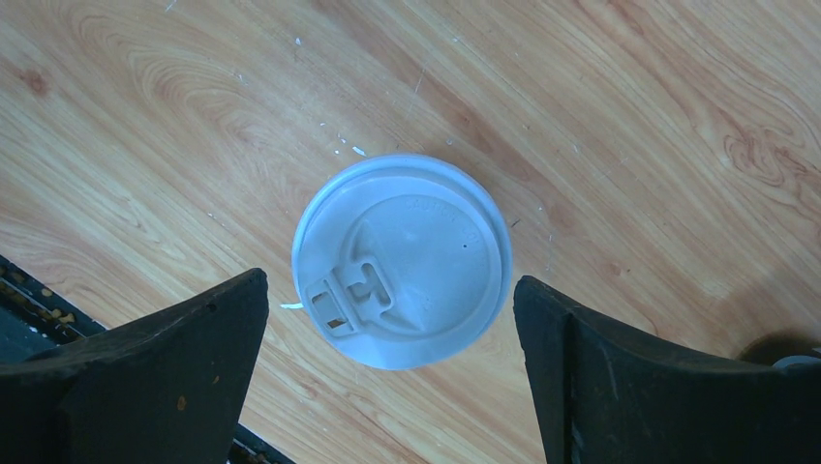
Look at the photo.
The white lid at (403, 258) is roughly 8.4 centimetres across.
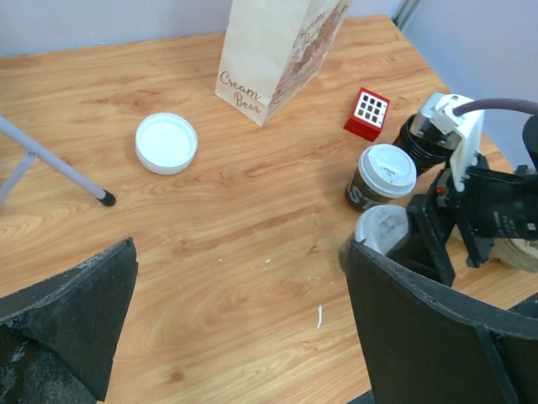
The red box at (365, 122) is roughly 6.5 centimetres across.
